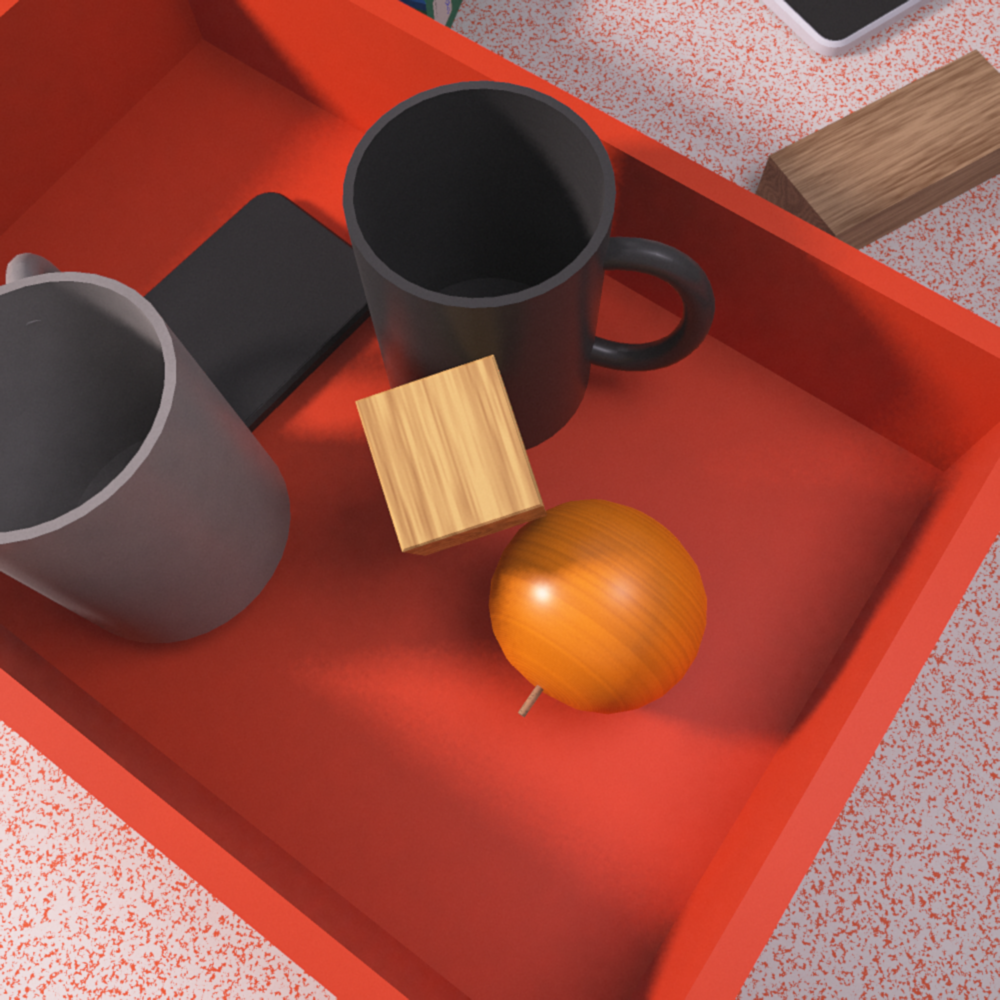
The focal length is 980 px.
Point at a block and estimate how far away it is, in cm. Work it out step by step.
Pixel: (893, 155)
Endpoints: (864, 107), (919, 216)
Size in pixels = sqrt((919 - 864)**2 + (216 - 107)**2) = 122 px
Real size ~ 4.8 cm
Distance = focal length * real size / size in pixels = 980 * 4.8 / 122 = 38.6 cm
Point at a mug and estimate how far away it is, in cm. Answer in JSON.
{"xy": [85, 428], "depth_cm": 33.3}
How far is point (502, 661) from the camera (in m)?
0.34
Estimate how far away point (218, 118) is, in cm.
42.0
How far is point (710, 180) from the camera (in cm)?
31.8
